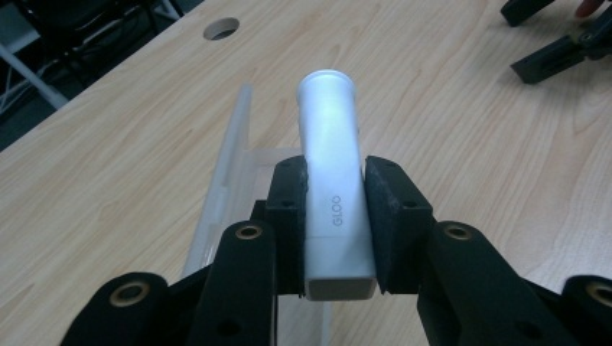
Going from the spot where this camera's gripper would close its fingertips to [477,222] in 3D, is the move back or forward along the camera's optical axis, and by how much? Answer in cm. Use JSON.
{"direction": "forward", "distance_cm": 8.8}

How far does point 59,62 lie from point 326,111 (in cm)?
181.5

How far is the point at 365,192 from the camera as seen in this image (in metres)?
0.10

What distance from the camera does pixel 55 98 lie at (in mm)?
1359

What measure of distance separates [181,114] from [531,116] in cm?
31.1

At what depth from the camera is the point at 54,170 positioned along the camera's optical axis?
0.31m

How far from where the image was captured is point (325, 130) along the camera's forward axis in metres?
0.12

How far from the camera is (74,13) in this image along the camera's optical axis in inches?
38.23

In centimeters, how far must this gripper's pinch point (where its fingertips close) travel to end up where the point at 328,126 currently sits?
2.7

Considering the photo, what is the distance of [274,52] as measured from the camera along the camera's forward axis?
1.135 ft

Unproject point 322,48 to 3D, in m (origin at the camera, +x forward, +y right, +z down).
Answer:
(0.334, 0.018, -0.134)

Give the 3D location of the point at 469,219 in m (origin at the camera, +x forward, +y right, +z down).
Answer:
(0.204, 0.107, 0.030)

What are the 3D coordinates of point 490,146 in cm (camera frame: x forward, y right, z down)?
(23.0, 13.6, -2.0)

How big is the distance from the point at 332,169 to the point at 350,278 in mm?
36

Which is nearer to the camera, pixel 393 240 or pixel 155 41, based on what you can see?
pixel 393 240

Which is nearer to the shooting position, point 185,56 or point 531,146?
point 531,146

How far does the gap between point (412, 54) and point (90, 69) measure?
4.012 ft

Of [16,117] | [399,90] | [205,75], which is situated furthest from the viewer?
[16,117]

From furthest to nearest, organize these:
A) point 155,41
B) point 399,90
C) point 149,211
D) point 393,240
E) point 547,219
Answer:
point 155,41 > point 399,90 > point 149,211 > point 547,219 > point 393,240

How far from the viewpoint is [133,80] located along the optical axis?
0.37 meters

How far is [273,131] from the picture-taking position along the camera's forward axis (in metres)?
0.28

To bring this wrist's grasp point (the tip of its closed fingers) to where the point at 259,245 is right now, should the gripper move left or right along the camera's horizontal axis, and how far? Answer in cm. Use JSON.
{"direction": "left", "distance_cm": 2.0}

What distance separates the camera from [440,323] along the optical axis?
6.5 centimetres

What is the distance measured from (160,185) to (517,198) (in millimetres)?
275

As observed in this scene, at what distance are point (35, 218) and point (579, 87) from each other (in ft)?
1.55

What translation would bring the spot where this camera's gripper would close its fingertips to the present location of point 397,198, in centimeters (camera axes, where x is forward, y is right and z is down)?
(-3.7, 1.3, -0.1)

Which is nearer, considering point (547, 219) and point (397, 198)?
point (397, 198)
